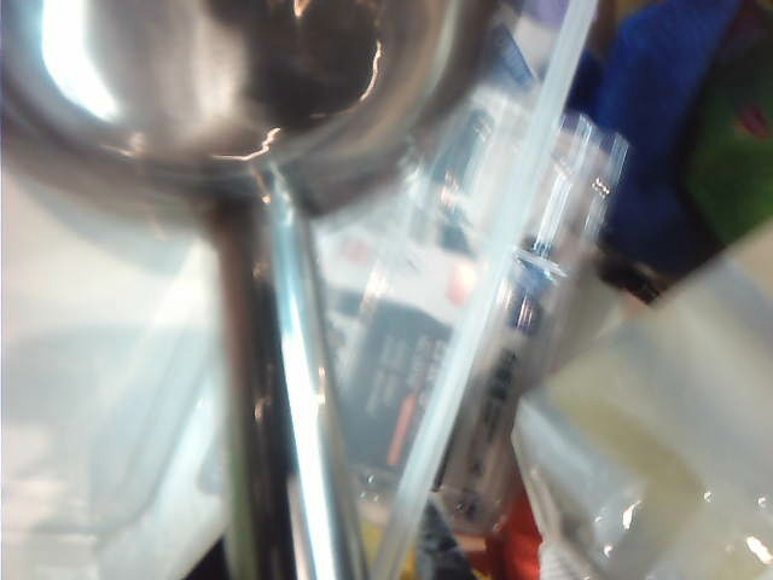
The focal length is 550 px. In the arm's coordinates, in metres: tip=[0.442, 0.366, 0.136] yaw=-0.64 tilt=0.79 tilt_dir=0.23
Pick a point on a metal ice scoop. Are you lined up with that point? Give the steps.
Metal ice scoop: at (231, 121)
Where the gripper would land if it went straight down: (208, 408)
Offset right in the picture ≈ -0.001 m
Offset up in the picture ≈ 0.085 m
Picture right, in the arm's axes = (cos(yaw), sin(yaw)) = (cos(-0.64), sin(-0.64)) = (0.802, -0.597)
Picture up, in the arm's axes = (-sin(yaw), cos(yaw)) = (0.597, 0.802)
Move = offset right × picture right + offset up × picture up = -0.001 × (0.802, -0.597) + 0.085 × (0.597, 0.802) = (0.050, 0.069) m
New position = tip + move = (0.442, 0.366) + (0.050, 0.069) = (0.492, 0.435) m
Distance to move = √(0.050² + 0.069²) = 0.085 m
Lined up (within 0.02 m)? 0.085 ≥ 0.02, so no
